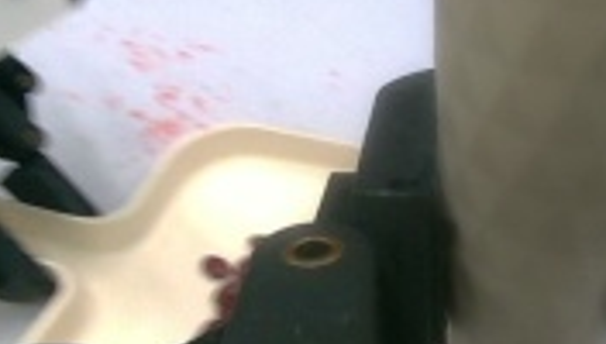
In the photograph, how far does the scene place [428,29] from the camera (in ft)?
1.532

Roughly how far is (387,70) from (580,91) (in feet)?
1.236

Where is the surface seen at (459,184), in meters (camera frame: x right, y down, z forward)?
(0.016, 0.001, 0.076)

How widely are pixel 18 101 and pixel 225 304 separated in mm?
112

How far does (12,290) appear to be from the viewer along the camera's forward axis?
0.298 m

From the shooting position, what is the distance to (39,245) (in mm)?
335

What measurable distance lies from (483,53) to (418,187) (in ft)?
0.062

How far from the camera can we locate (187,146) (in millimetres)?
359

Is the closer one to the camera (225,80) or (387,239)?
(387,239)

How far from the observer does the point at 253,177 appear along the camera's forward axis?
0.365 metres

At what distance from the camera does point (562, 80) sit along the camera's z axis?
2.40 inches

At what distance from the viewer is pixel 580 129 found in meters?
0.064

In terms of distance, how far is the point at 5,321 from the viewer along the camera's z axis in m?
0.310

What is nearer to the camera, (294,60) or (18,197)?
(18,197)

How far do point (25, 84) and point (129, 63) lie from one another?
132 mm

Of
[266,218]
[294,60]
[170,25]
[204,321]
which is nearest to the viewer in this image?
[204,321]

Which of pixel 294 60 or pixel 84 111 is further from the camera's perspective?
pixel 294 60

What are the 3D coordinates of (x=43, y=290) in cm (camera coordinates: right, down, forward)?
(-9.1, 4.2, 30.2)

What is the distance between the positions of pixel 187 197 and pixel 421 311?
282 mm

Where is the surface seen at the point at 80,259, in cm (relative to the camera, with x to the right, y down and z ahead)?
(-8.7, 3.5, 33.2)

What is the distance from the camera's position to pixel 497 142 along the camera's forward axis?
2.69 inches

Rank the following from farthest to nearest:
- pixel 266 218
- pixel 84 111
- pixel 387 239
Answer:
1. pixel 84 111
2. pixel 266 218
3. pixel 387 239
